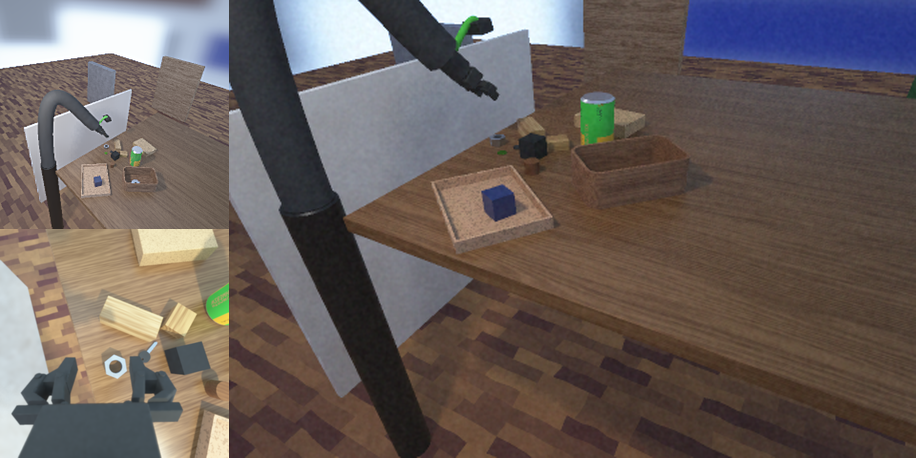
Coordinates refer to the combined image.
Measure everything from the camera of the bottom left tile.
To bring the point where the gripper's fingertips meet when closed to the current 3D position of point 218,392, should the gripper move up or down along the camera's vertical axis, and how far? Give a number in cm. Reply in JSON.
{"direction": "down", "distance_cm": 5.6}

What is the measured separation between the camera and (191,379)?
0.739 feet

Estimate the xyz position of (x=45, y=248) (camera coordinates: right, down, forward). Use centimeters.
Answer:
(-55.7, -76.4, 106.1)

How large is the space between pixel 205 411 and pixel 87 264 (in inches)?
12.97

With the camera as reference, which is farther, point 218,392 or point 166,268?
point 166,268

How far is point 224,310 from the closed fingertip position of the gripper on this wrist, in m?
0.222

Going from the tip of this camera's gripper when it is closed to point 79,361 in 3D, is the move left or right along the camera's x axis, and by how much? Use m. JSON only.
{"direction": "left", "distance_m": 0.232}

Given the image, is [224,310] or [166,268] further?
[166,268]

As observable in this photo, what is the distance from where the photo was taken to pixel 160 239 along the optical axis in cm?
23.4

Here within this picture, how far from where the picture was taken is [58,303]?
3.245ft

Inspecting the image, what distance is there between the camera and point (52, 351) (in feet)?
3.042

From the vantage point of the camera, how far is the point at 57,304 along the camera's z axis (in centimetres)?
98.8

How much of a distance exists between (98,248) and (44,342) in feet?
2.755

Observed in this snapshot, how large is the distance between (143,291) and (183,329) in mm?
100

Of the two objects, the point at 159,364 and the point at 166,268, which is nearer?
the point at 159,364

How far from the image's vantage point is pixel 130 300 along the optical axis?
9.58 inches

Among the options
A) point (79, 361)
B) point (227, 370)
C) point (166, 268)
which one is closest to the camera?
point (227, 370)

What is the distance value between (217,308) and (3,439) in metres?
0.683

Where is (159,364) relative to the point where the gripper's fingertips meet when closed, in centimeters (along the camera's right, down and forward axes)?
(8.8, 1.8, 10.8)

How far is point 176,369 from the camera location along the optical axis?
0.202 meters

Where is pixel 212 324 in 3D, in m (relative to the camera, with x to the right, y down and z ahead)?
(0.182, -0.035, 0.245)

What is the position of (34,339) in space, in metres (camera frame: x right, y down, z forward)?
(-0.516, -0.028, 0.852)

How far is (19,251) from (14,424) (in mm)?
1224

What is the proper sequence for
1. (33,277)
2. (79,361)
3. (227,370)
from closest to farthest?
(227,370), (79,361), (33,277)

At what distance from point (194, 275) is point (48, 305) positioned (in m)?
0.980

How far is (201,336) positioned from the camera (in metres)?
0.240

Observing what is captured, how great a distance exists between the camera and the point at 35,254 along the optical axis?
3.435 feet
